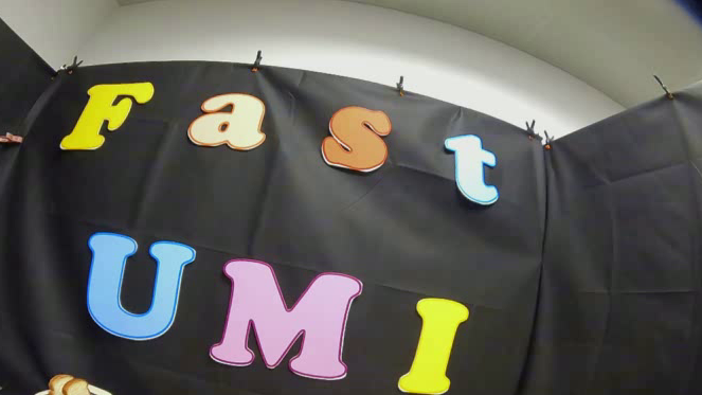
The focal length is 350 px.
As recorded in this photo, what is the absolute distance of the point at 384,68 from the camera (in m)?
1.333

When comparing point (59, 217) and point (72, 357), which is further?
point (59, 217)

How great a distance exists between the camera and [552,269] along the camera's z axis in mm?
990

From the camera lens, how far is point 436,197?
103.2 cm

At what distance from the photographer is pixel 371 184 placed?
1004 mm

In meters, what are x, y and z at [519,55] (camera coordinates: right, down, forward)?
(1.008, -1.008, 1.658)

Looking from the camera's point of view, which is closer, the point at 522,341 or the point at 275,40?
the point at 522,341

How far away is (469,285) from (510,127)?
77.8cm

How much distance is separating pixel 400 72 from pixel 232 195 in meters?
0.915

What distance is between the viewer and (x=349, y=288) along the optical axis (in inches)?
33.38

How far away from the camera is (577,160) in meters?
1.095

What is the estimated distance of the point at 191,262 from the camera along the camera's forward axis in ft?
2.636

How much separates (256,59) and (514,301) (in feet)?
4.234

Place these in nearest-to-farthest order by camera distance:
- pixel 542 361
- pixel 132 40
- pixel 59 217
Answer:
pixel 59 217 < pixel 542 361 < pixel 132 40

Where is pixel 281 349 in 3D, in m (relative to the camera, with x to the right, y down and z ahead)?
(-0.169, 0.426, 0.753)

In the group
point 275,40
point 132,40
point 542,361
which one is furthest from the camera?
point 275,40

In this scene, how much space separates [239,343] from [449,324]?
1.886 feet

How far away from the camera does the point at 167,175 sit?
88.4 centimetres

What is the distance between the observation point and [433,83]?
1.347 meters

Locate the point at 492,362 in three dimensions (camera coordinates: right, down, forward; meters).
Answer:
(0.450, 0.524, 0.844)

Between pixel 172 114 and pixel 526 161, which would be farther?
pixel 526 161

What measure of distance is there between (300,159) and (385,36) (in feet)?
3.152

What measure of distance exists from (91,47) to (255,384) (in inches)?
58.36
